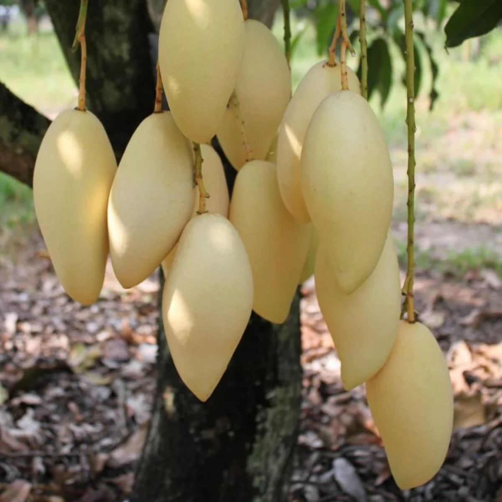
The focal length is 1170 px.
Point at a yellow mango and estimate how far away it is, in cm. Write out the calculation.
Position in the image: (348, 185)
Edge pixels: (341, 92), (354, 290)
Size in pixels = sqrt((354 - 341)^2 + (290 - 92)^2) = 198 px
Physical size ≈ 13.2 cm
Distance from the camera = focal length * physical size / size in pixels = 1170 * 13.2 / 198 = 78.0 cm
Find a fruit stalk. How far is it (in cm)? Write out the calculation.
Position in the image: (200, 180)
Edge pixels: (196, 143), (203, 213)
Size in pixels = sqrt((203 - 196)^2 + (213 - 143)^2) = 70 px
Physical size ≈ 4.9 cm
Distance from the camera = focal length * physical size / size in pixels = 1170 * 4.9 / 70 = 81.9 cm
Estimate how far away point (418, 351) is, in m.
0.857
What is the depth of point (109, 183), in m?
0.832
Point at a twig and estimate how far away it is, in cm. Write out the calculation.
Position in the image: (242, 127)
Edge pixels: (233, 92), (250, 160)
Size in pixels = sqrt((250 - 233)^2 + (160 - 92)^2) = 70 px
Physical size ≈ 5.3 cm
Distance from the camera = focal length * physical size / size in pixels = 1170 * 5.3 / 70 = 88.6 cm
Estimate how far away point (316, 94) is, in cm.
82.5
